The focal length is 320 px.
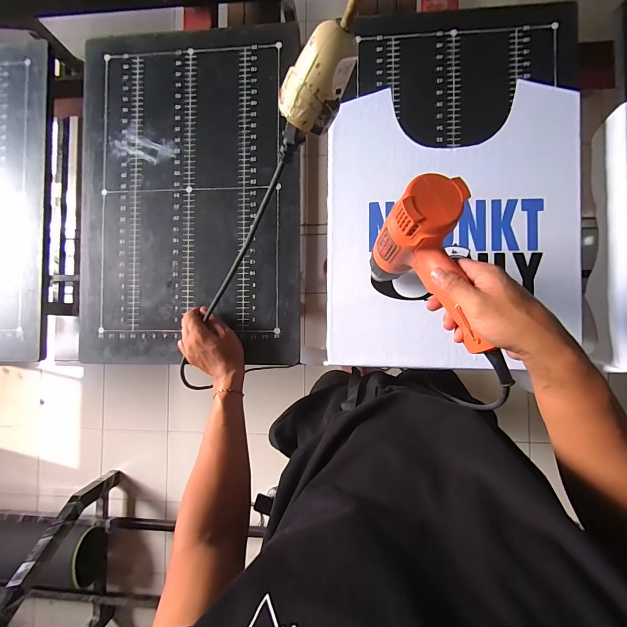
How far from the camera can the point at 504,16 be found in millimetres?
548

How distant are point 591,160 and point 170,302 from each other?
2.611 feet

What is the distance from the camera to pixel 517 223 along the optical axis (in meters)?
0.531

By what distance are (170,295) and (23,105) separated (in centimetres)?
47.5

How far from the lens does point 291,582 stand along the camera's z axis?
0.667 ft

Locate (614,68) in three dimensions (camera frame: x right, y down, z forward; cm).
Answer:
(49.7, -40.4, 53.4)

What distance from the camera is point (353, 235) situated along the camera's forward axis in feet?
1.799

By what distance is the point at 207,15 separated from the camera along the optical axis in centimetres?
61.7

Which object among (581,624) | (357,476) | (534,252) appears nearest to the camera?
(581,624)

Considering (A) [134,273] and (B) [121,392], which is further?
(B) [121,392]

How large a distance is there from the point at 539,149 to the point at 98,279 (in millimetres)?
789

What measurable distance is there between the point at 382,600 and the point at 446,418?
0.206 meters

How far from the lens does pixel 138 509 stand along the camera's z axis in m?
1.612

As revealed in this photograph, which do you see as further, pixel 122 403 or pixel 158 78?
pixel 122 403

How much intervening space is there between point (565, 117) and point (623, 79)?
125 millimetres

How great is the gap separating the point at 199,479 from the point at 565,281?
613mm

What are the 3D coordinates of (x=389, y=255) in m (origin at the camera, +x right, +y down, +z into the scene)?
(0.092, -0.071, 0.396)

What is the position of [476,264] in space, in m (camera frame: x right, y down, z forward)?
(0.166, -0.050, 0.330)

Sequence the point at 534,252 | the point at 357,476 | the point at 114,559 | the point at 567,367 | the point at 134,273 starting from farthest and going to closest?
1. the point at 114,559
2. the point at 134,273
3. the point at 534,252
4. the point at 357,476
5. the point at 567,367

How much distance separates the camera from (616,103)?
1.759ft

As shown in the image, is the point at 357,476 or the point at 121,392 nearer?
the point at 357,476

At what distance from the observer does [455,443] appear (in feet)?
1.051

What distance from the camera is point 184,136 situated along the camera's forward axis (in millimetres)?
583
